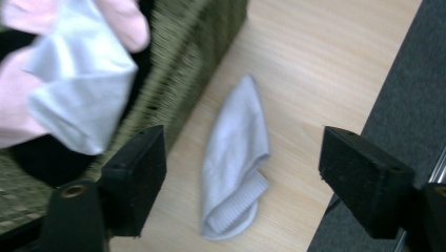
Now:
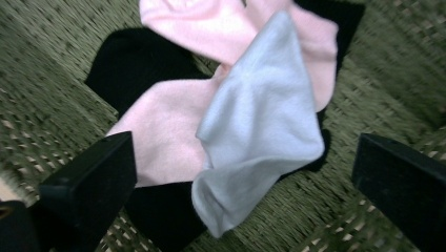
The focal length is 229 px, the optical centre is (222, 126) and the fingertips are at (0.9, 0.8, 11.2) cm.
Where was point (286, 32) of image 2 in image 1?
out of view
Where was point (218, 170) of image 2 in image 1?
[44, 87]
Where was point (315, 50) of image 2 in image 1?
[125, 11]
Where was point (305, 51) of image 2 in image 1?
[118, 13]
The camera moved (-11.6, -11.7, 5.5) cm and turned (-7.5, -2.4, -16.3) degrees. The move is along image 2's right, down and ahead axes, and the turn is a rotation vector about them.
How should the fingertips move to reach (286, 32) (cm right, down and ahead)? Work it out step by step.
Same point in image 1: out of view, so can't triangulate
Depth: about 13.2 cm
Right of the camera = (x - centre x) * depth / focal length = (286 - 222) * 13.2 / 229 = 3.7 cm
Down from the camera = (y - centre y) * depth / focal length = (32 - 126) * 13.2 / 229 = -5.4 cm
From the fingertips = (right, down, depth) - fingertips = (3.7, -5.4, 13.2) - (0.9, 0.8, 11.2) = (2.8, -6.2, 2.0) cm
If I closed now, would that point be between the fingertips? no
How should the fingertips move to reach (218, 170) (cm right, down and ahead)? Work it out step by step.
Same point in image 1: (44, 87)
Lens distortion: small
Corrected for the turn = (44, 87) rotated by (7.5, 2.4, 16.3) degrees = (74, 9)
Parallax in y = 9 - 170 = -161 px
Pixels from centre = 9 - 126 = -117 px
Depth = (focal length * move down - pixels from centre * move ahead) / parallax = (229 * (-11.7) - (-117) * 5.5) / (-161) = (-2679.3 - (-643.5)) / (-161) = -2035.8 / (-161) = 12.6 cm
Right of the camera = (x - centre x) * depth / focal length = (218 - 222) * 12.6 / 229 = -0.2 cm
Down from the camera = (y - centre y) * depth / focal length = (170 - 126) * 12.6 / 229 = 2.4 cm
From the fingertips = (right, down, depth) - fingertips = (-0.2, 2.4, 12.6) - (0.9, 0.8, 11.2) = (-1.1, 1.6, 1.4) cm
If I closed now, would that point be between the fingertips? no
